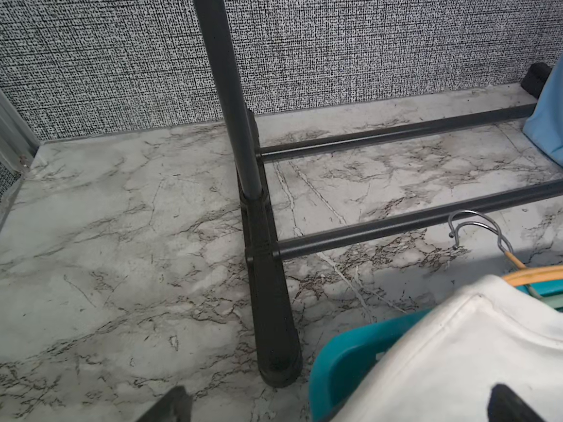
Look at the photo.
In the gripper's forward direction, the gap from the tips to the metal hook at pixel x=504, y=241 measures 27 cm.
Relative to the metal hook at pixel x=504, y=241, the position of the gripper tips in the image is lower.
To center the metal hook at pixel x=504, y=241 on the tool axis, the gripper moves 21 cm to the right and 11 cm down.
